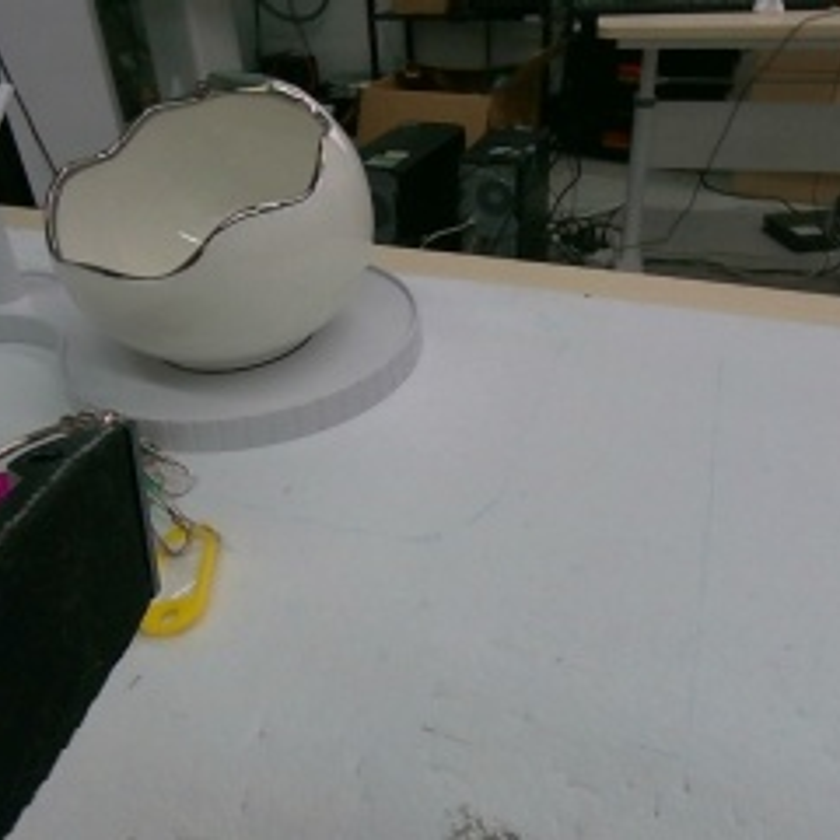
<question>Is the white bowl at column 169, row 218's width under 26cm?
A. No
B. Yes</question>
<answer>B</answer>
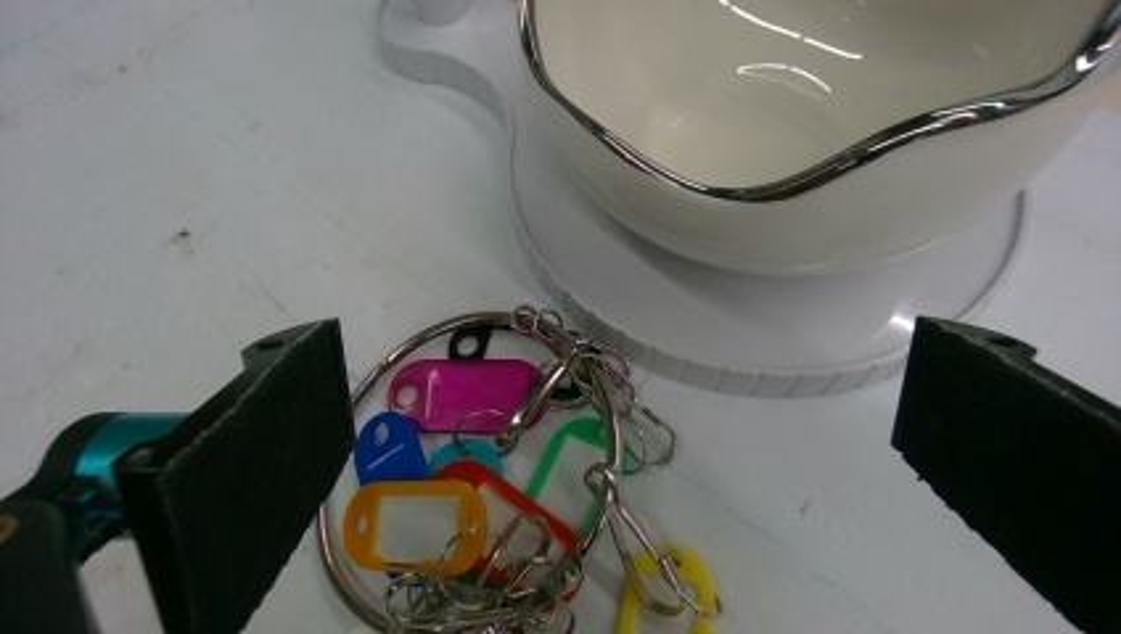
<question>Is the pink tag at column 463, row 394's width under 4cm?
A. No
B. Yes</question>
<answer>B</answer>
